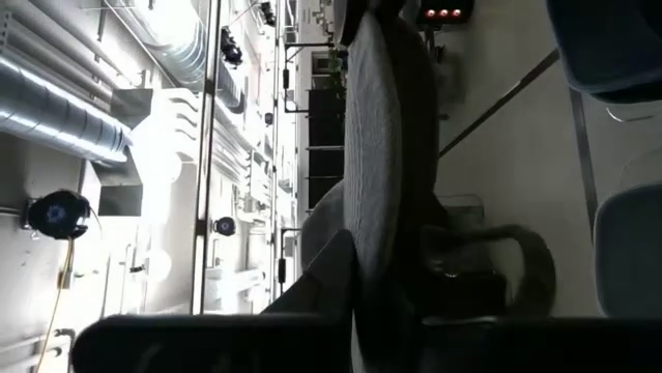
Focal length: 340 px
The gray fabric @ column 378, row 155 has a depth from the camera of 0.3 feet.
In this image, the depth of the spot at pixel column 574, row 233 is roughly 6.0 feet.
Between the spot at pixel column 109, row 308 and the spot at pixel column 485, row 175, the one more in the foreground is the spot at pixel column 109, row 308.
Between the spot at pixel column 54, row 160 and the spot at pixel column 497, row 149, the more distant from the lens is the spot at pixel column 497, row 149.
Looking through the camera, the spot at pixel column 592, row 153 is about 5.5 feet away.
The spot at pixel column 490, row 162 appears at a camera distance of 9.5 feet.
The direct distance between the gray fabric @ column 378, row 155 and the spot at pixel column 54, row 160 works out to 8.6 feet.
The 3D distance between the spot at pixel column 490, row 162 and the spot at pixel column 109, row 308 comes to 10.6 feet.
